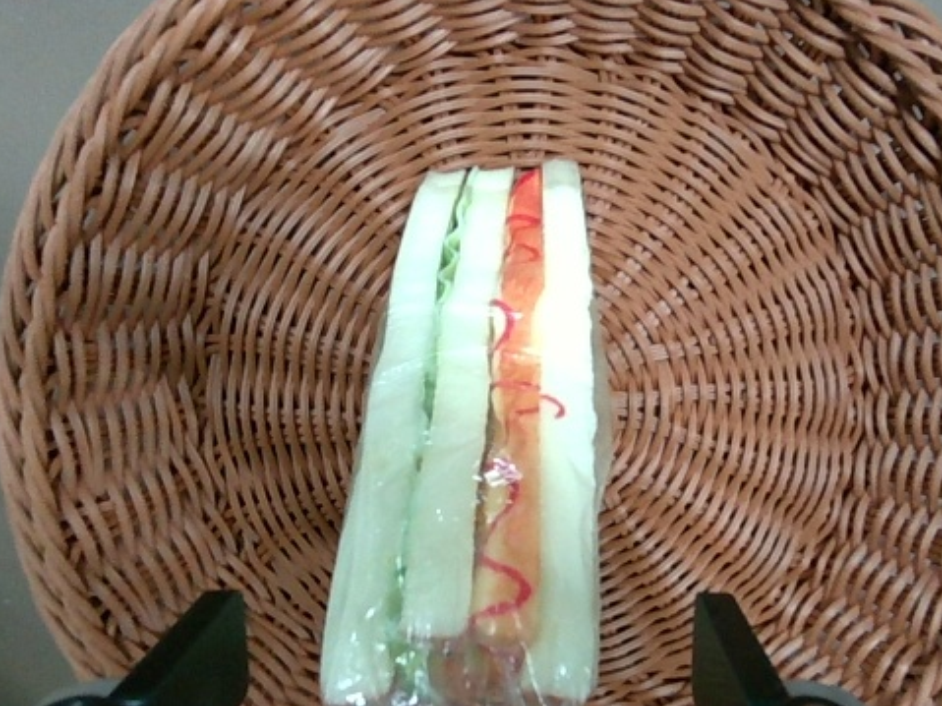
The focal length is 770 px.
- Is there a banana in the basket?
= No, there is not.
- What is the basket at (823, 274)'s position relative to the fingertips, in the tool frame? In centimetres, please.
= right: 10.7 / up: 6.5 / forward: 9.4
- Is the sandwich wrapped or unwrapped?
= Wrapped in clear plastic
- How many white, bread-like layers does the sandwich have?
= Three layers
